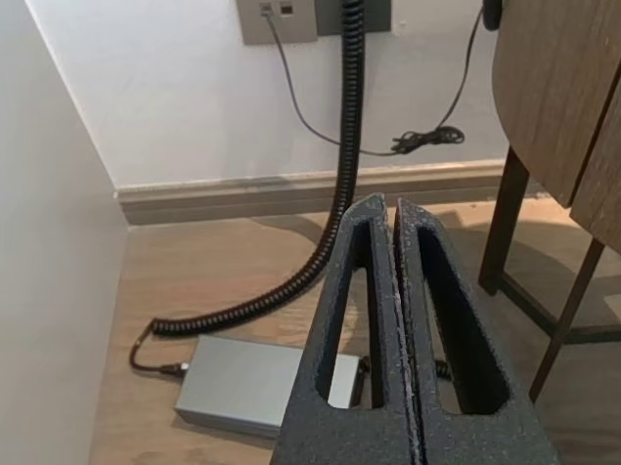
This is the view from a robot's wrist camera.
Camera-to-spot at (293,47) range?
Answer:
About 735 millimetres
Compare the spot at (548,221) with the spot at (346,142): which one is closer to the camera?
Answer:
The spot at (346,142)
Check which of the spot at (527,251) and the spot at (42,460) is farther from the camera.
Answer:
The spot at (527,251)
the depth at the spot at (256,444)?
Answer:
About 732 millimetres
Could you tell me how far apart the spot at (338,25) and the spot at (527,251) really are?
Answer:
About 423 millimetres
